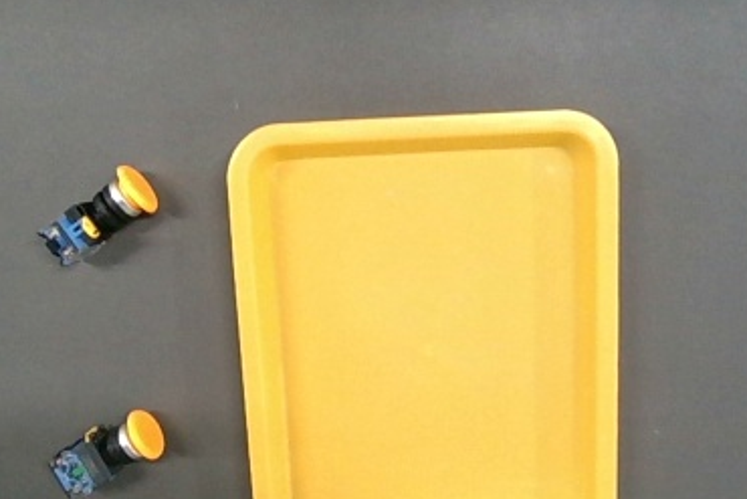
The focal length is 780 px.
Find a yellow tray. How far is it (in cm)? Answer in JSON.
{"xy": [431, 342], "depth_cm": 57.9}
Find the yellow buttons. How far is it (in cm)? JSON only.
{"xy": [108, 215], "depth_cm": 54.5}
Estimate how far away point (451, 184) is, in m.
0.558
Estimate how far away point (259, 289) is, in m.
0.556
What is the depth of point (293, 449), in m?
0.597
